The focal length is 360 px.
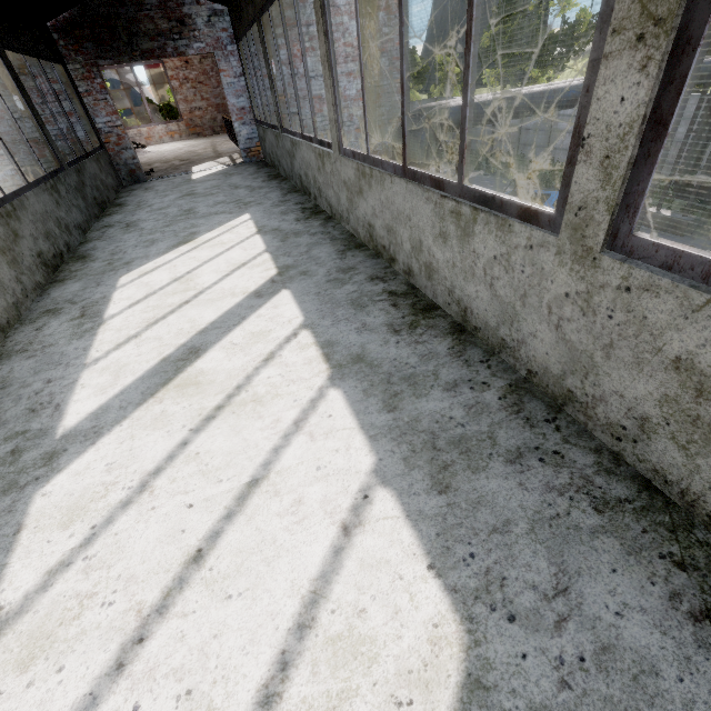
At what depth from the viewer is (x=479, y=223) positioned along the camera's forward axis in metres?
1.99

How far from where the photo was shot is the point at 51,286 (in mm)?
3949

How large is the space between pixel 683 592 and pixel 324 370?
181cm

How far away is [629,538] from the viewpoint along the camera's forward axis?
131cm

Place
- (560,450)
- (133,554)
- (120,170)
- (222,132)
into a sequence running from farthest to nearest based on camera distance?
(222,132) → (120,170) → (560,450) → (133,554)

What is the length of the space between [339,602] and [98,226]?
6.85 m

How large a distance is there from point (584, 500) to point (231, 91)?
1039 centimetres

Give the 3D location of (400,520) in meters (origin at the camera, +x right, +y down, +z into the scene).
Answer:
(0.18, 0.68, 1.46)

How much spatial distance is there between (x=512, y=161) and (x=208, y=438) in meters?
29.5

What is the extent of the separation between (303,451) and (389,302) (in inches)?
58.4

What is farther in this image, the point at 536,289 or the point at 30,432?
the point at 30,432

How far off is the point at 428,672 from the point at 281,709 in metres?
0.45

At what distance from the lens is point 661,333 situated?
4.09 ft

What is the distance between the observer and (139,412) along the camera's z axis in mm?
2148

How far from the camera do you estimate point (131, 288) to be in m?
3.65

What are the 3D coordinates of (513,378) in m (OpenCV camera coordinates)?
(0.90, 0.13, 2.02)

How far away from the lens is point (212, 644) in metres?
1.20

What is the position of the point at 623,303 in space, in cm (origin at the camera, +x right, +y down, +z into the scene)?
(101, -19, 134)

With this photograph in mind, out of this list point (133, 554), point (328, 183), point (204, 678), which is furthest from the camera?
point (328, 183)

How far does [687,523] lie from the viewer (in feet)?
4.34

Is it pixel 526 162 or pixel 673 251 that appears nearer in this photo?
pixel 673 251

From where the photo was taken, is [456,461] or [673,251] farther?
[456,461]

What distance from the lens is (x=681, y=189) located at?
13.7 metres
